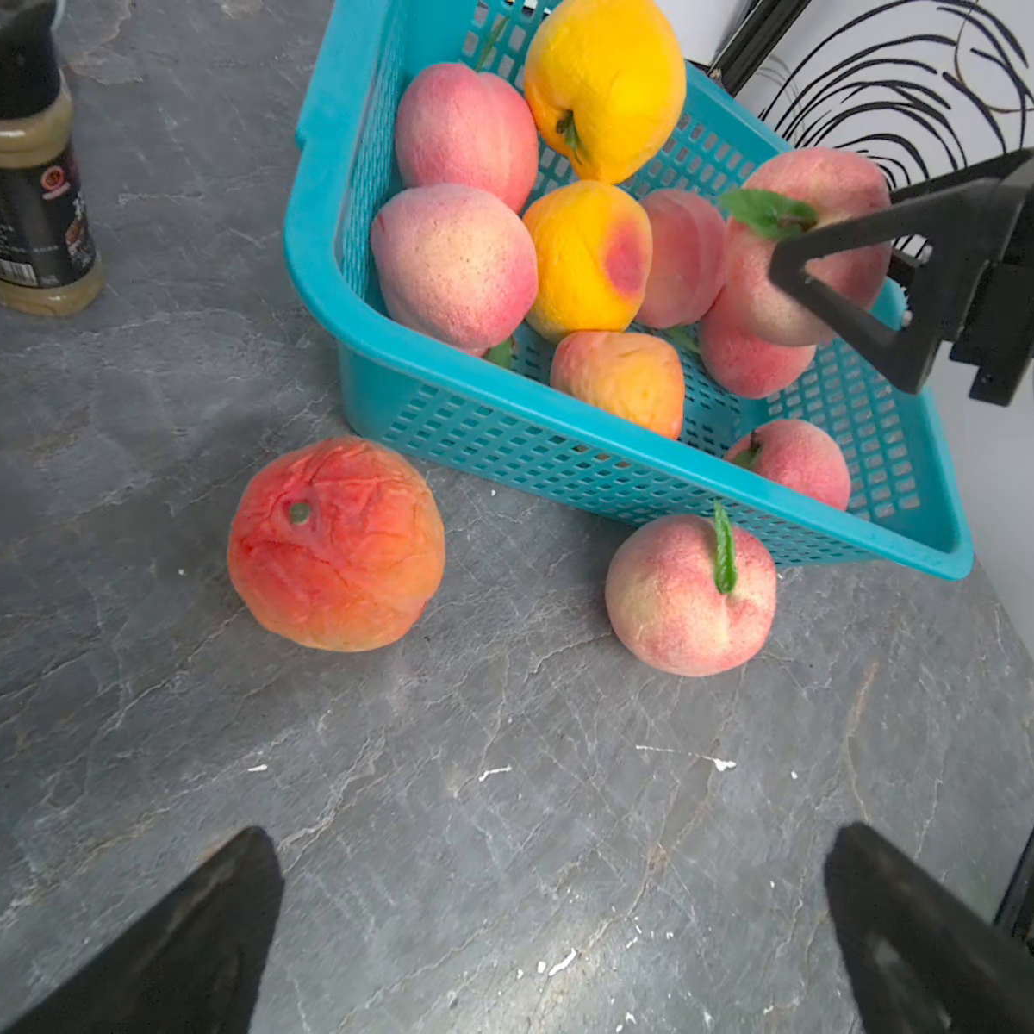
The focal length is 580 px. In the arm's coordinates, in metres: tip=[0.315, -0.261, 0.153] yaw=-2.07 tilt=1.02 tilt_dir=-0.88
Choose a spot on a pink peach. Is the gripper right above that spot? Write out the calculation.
Pink peach: at (754, 297)
Going straight down, the gripper lands at: (340, 834)
Gap right in the picture ≈ 0.129 m
Gap up in the picture ≈ 0.210 m
Picture right, in the arm's axes = (cos(yaw), sin(yaw)) = (cos(-2.07), sin(-2.07)) = (-0.479, -0.878)
Picture up, in the arm's axes = (-sin(yaw), cos(yaw)) = (0.878, -0.479)
Move = gap right × picture right + gap up × picture up = 0.129 × (-0.479, -0.878) + 0.210 × (0.878, -0.479) = (0.123, -0.214) m
Goal = tip + move = (0.315, -0.261) + (0.123, -0.214) = (0.438, -0.475) m
Length of the move = √(0.123² + (-0.214)²) = 0.247 m
Lined up (within 0.02 m)? 0.247 ≥ 0.02, so no
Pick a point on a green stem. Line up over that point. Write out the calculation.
Green stem: at (726, 556)
Going straight down, the gripper lands at: (340, 834)
Gap right in the picture ≈ 0.135 m
Gap up in the picture ≈ 0.105 m
Picture right, in the arm's axes = (cos(yaw), sin(yaw)) = (cos(-2.07), sin(-2.07)) = (-0.479, -0.878)
Picture up, in the arm's axes = (-sin(yaw), cos(yaw)) = (0.878, -0.479)
Move = gap right × picture right + gap up × picture up = 0.135 × (-0.479, -0.878) + 0.105 × (0.878, -0.479) = (0.028, -0.169) m
Goal = tip + move = (0.315, -0.261) + (0.028, -0.169) = (0.343, -0.430) m
Length of the move = √(0.028² + (-0.169)²) = 0.171 m
Lined up before moving (within 0.02 m)? 0.171 ≥ 0.02, so no
